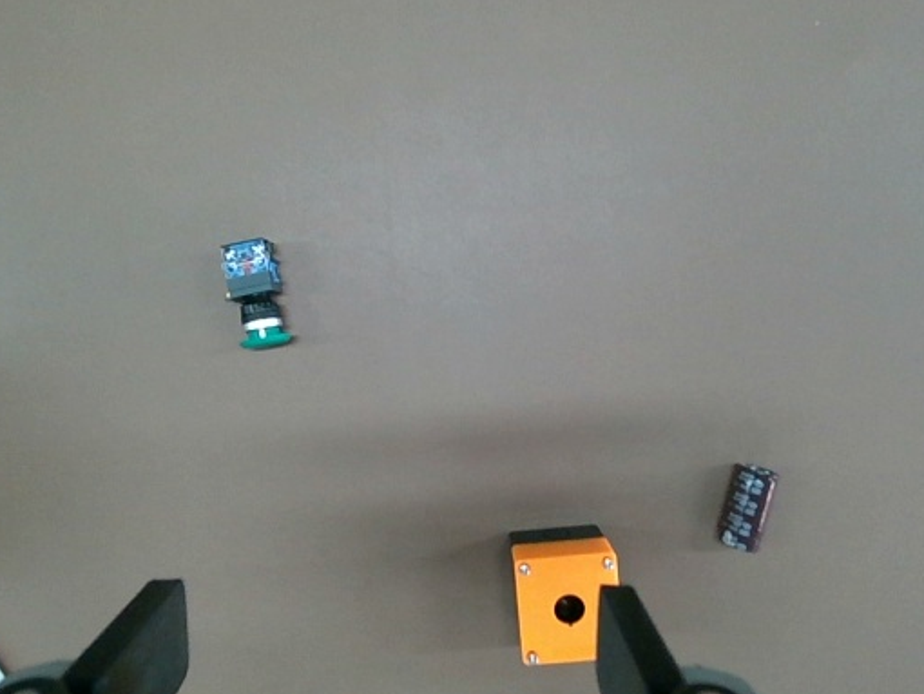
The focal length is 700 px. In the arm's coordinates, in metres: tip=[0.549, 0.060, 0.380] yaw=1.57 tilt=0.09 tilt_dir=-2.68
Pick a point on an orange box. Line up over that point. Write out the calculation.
Orange box: pixel (562, 566)
Going straight down, the gripper lands at: (445, 405)
Gap right in the picture ≈ 0.082 m
Gap up in the picture ≈ -0.108 m
Picture right, in the arm's axes = (cos(yaw), sin(yaw)) = (cos(1.57), sin(1.57)) = (0.001, 1.000)
Picture up, in the arm's axes = (-sin(yaw), cos(yaw)) = (-1.000, 0.001)
Move = gap right · picture right + gap up · picture up = 0.082 · (0.001, 1.000) + (-0.108) · (-1.000, 0.001) = (0.108, 0.082) m
Target = tip + move = (0.549, 0.060) + (0.108, 0.082) = (0.657, 0.142) m
Distance to move = √(0.108² + 0.082²) = 0.136 m
Already lined up (within 0.02 m)? 0.136 ≥ 0.02, so no
